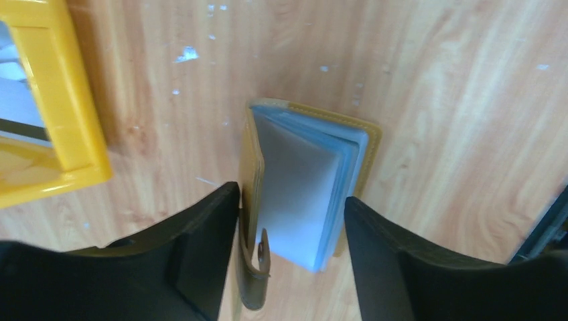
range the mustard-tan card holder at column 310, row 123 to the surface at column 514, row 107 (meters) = 0.102
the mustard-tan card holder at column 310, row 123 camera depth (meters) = 0.150
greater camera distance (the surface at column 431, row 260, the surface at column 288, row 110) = surface at column 288, row 110
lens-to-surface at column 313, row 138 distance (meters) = 0.146
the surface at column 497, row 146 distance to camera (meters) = 0.153
